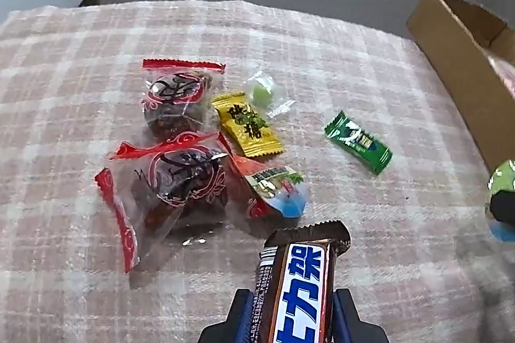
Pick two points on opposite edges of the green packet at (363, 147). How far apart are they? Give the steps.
True span: about 4.7 cm
Edge pixels: (331, 121), (386, 165)
Span in pixels = sqrt((386 - 331)^2 + (165 - 121)^2) = 70 px
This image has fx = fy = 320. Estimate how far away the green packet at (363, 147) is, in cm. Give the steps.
Depth = focal length * true span / span in pixels = 320 * 4.7 / 70 = 21.5 cm
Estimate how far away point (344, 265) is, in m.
0.170
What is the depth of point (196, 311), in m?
0.138
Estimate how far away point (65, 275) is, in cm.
12.5
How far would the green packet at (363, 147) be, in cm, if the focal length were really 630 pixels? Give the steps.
Depth = focal length * true span / span in pixels = 630 * 4.7 / 70 = 42.3 cm
